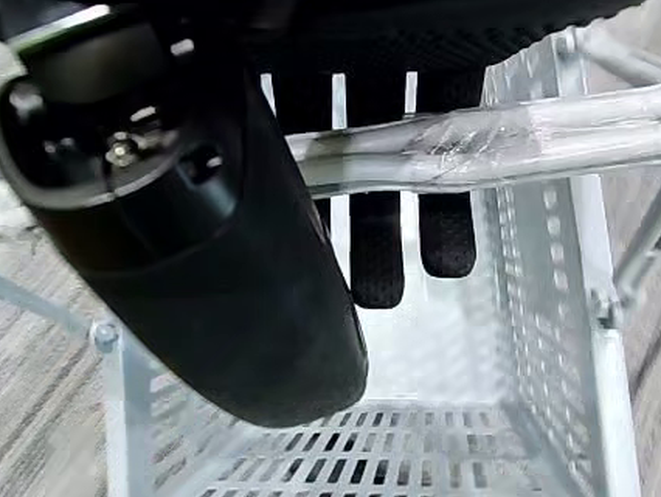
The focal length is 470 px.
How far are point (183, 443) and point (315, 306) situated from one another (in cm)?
28.3

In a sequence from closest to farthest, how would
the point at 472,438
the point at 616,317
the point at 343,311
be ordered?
the point at 343,311
the point at 616,317
the point at 472,438

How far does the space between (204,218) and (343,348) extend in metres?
0.040

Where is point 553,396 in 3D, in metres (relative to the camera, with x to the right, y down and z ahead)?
(0.135, 0.089, 0.287)

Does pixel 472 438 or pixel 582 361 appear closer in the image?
pixel 582 361

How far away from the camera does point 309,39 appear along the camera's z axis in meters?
0.059

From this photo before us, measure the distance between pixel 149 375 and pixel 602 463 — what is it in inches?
9.69

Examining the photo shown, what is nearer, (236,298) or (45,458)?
(236,298)

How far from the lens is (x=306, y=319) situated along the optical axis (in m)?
0.076

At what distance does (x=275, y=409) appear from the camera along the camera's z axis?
3.49 inches

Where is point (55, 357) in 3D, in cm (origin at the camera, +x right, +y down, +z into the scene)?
(-33.4, 13.1, 58.4)

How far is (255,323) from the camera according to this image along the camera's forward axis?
7.1cm

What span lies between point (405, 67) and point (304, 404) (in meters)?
0.063

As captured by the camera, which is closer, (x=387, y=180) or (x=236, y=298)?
(x=236, y=298)

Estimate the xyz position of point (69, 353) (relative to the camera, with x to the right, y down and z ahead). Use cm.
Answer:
(-31.7, 12.6, 58.4)

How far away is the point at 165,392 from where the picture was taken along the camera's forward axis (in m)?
0.304

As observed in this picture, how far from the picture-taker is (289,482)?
1.058 feet

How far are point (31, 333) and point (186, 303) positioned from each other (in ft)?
2.114

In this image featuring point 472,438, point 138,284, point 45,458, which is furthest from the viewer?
point 45,458

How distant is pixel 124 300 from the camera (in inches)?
2.51

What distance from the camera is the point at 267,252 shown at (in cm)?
6.5

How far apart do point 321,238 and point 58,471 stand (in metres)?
0.603

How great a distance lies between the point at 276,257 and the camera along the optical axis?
0.218 feet
